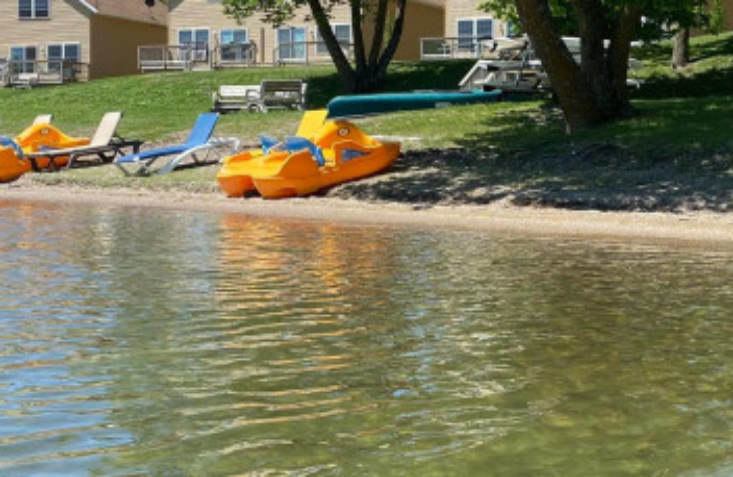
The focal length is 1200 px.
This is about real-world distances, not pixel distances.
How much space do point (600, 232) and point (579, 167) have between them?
5016mm

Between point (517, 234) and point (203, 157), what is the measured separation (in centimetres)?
1162

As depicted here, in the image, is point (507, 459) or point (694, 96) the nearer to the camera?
point (507, 459)

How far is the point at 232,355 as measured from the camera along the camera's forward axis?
7.80 metres

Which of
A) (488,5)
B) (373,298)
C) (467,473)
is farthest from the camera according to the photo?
(488,5)

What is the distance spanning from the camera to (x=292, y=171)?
22.0m

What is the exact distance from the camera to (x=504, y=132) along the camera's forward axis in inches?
1011

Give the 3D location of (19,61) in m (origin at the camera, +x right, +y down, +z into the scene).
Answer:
(-16.75, -8.67, 60.71)

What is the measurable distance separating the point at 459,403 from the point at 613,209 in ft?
41.7

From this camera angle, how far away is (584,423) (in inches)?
230

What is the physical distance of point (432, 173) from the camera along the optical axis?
22667 mm

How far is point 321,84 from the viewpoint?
1835 inches

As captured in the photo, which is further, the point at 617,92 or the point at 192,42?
the point at 192,42

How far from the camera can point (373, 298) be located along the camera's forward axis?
10.3m

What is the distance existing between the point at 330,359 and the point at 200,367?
80cm

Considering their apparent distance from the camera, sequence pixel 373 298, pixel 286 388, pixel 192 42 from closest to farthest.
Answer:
pixel 286 388, pixel 373 298, pixel 192 42

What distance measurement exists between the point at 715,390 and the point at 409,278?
5549 millimetres

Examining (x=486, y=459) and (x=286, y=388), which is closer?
(x=486, y=459)

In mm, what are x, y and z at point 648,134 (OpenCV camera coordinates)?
(5433, -2005, 22696)

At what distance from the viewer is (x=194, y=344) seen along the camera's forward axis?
26.8 ft

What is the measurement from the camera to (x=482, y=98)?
112 feet

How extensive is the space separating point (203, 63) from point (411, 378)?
54797 millimetres

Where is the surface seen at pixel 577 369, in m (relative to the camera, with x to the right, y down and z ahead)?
(1.27, 0.79, 7.17)
